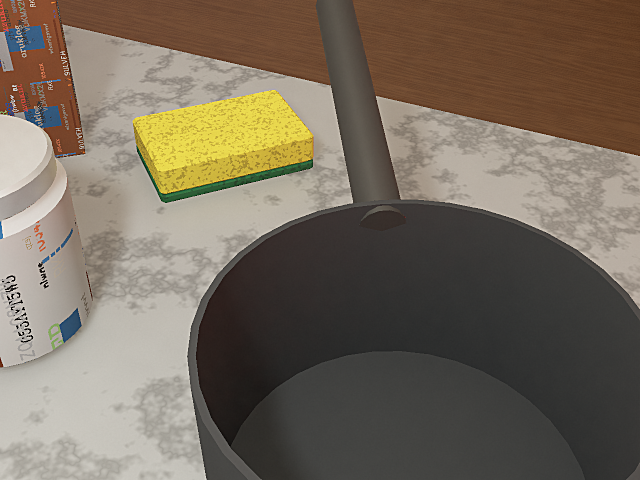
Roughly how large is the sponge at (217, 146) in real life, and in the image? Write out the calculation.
Actual span ≈ 10.9 cm
Edge pixels: (142, 162), (307, 128)
Apparent span = √((307 - 142)² + (162 - 128)²) = 168 px
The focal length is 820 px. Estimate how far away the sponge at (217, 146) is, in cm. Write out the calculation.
Distance = focal length × actual span / apparent span = 820 × 10.9 / 168 = 53.2 cm
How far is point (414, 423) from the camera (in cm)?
38.1
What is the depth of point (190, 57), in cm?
67.4
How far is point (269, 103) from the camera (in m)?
0.564
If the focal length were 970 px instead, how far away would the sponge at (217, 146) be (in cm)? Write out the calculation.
Distance = focal length × actual span / apparent span = 970 × 10.9 / 168 = 62.9 cm
